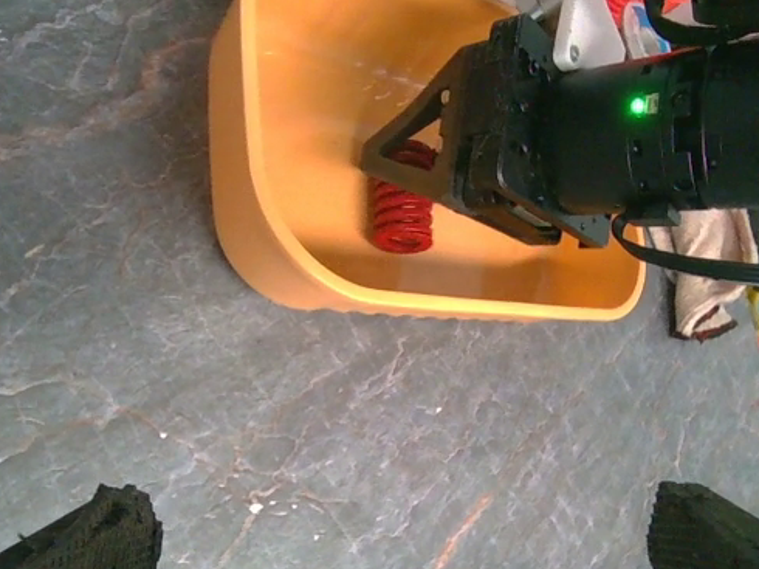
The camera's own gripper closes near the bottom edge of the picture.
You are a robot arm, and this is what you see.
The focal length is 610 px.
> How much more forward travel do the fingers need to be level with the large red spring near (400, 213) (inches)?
8.8 inches along the approach axis.
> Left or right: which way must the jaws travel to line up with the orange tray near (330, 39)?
That's left.
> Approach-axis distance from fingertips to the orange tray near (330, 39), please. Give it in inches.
Around 10.9 inches to go.
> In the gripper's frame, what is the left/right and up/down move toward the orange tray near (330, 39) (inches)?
Shift 1.7 inches to the left and 2.9 inches up.
